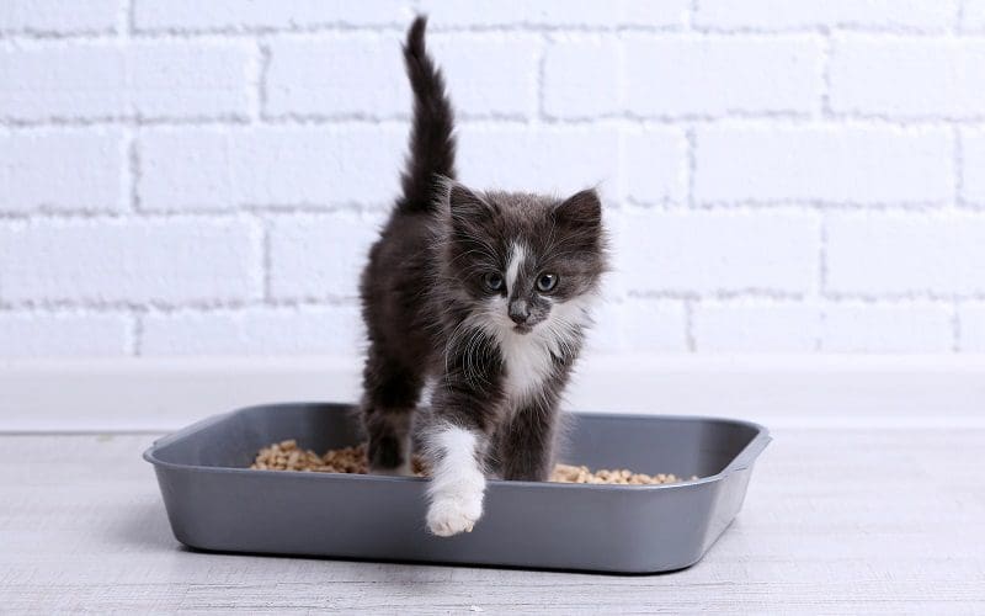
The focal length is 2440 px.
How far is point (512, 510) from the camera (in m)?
1.333
